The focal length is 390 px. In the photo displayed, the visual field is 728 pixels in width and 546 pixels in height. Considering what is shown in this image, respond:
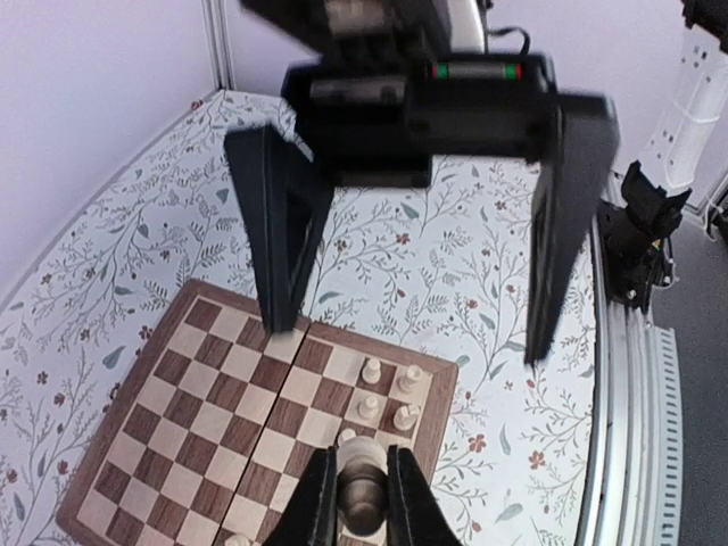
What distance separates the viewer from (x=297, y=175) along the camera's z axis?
15.1cm

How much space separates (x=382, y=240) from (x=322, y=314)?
0.124m

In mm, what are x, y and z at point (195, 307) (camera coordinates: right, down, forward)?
(-166, 39, 361)

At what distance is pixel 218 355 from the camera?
0.332 m

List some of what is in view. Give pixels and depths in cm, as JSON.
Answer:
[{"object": "board", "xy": [171, 398], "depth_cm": 30.2}]

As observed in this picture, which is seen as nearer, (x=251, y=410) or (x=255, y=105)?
(x=251, y=410)

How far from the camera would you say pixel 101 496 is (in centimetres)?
23.8

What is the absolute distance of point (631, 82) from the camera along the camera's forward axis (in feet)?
1.582

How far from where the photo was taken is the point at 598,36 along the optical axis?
451 millimetres

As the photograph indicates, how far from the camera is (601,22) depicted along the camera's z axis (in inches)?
17.03

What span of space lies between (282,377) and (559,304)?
265 millimetres

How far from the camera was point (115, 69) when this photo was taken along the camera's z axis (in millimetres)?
465

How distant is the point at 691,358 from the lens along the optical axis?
37.3 centimetres

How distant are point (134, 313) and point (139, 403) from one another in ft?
0.394

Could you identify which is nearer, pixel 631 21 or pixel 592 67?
pixel 631 21

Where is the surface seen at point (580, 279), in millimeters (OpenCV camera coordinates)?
(282, 14, 446)

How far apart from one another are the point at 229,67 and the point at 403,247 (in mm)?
566

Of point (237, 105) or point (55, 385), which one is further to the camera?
point (237, 105)
